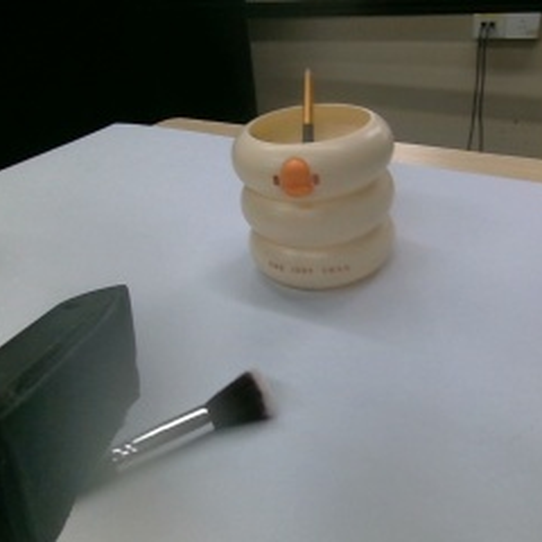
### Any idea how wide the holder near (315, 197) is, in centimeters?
9.4 cm.

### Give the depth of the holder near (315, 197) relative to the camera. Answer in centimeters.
28.1 cm.

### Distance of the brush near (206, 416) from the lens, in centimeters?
23.5 cm.

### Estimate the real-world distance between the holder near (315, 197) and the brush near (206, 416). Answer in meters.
0.131 m.

